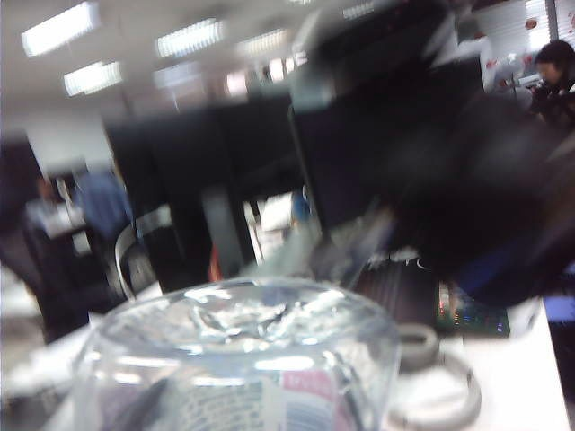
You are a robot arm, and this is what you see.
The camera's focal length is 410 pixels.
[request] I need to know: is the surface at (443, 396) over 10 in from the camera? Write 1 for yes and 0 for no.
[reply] 1
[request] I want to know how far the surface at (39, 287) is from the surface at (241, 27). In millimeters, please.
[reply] My estimate is 4545 mm.
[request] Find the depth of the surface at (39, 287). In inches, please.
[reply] Depth: 70.0 in.
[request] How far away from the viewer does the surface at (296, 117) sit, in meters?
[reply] I'd say 1.101 m.
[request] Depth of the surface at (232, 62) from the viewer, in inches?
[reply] Depth: 227.5 in.
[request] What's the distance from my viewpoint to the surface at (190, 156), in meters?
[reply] 1.016 m.
